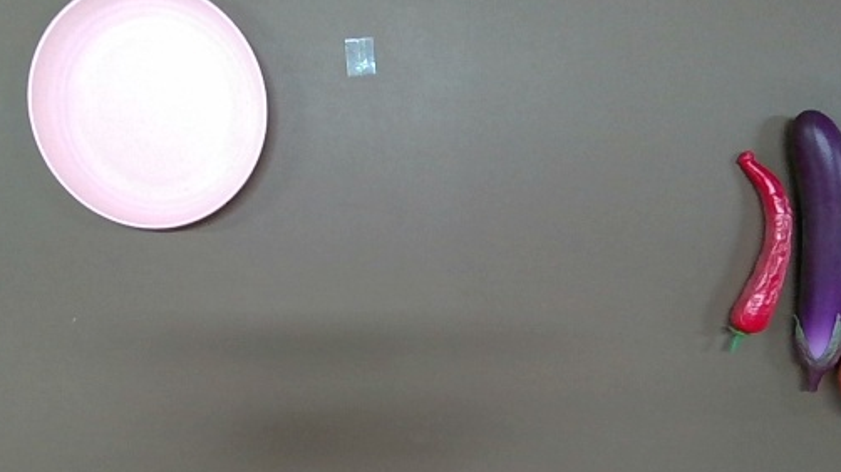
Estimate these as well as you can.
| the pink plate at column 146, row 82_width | 19.6 centimetres. |
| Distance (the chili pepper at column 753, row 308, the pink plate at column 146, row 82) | 56.1 centimetres. |
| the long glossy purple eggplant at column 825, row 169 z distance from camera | 53.5 centimetres. |
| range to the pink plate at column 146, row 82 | 54.6 centimetres. |
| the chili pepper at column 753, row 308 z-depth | 56.9 centimetres. |
